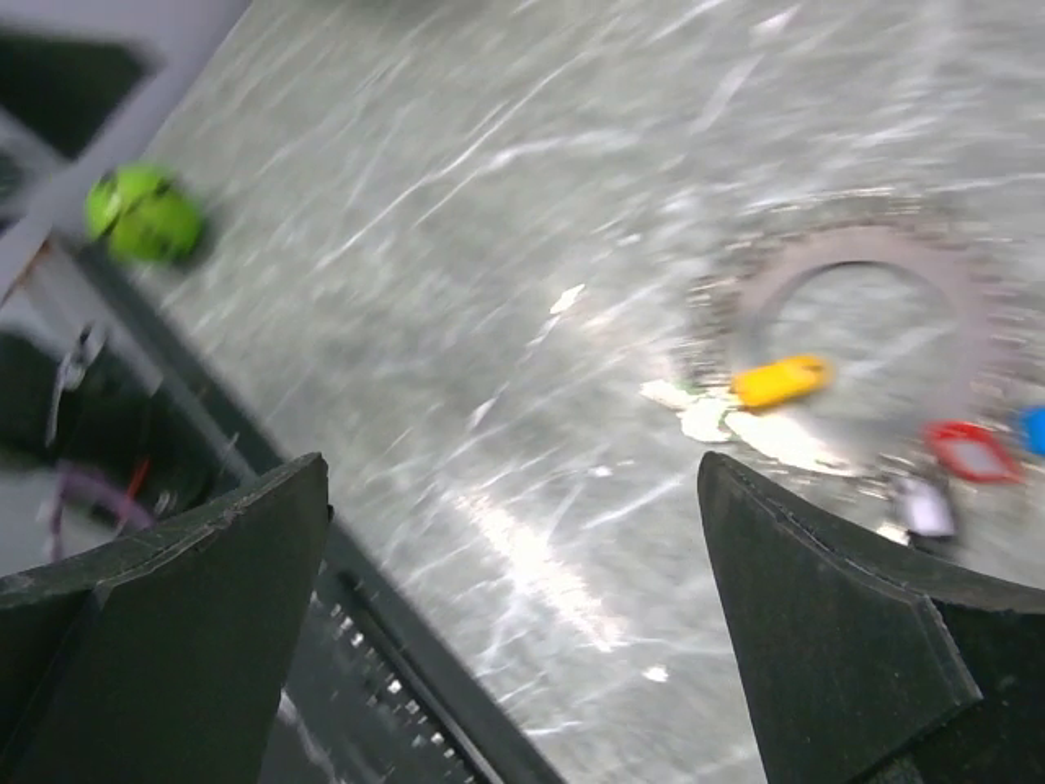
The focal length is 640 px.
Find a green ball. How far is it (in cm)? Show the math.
Location: (139, 213)
Edge pixels: (144, 164), (144, 260)
Size in the image = 260 − 164 = 96 px
Real size ≈ 7.7 cm
Depth = focal length × real size ÷ size in the image = 640 × 7.7 ÷ 96 = 51.3 cm
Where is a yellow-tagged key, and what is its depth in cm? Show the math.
Location: (771, 384)
Edge pixels: (737, 395), (828, 366)
Size in the image = √((828 − 737)² + (395 − 366)²) = 96 px
Real size ≈ 4.9 cm
Depth = focal length × real size ÷ size in the image = 640 × 4.9 ÷ 96 = 32.7 cm
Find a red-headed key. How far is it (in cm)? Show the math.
Location: (967, 448)
Edge pixels: (973, 423), (973, 481)
Size in the image = 481 − 423 = 58 px
Real size ≈ 2.6 cm
Depth = focal length × real size ÷ size in the image = 640 × 2.6 ÷ 58 = 28.7 cm
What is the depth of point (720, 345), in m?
0.352
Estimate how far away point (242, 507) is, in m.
0.109
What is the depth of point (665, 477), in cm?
34.4
